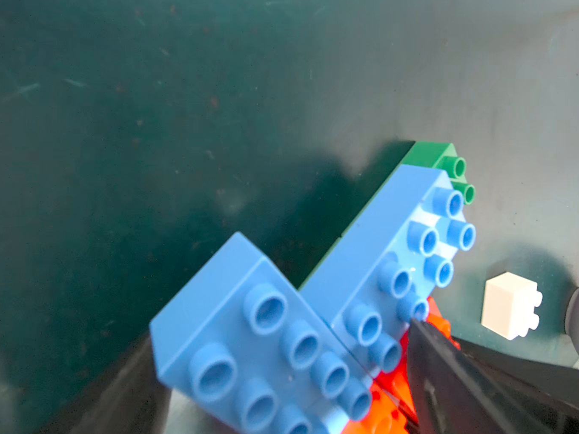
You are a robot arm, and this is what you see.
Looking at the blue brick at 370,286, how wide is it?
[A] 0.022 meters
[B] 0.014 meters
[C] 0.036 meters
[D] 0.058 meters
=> C
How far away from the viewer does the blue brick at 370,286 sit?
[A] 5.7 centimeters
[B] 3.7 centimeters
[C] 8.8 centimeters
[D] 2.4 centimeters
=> C
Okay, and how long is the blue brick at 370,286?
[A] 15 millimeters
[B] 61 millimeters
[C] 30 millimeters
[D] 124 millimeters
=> B
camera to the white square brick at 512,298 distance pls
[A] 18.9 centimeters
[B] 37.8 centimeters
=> A
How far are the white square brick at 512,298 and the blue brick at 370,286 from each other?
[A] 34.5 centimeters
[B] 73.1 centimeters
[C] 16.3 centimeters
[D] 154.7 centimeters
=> C
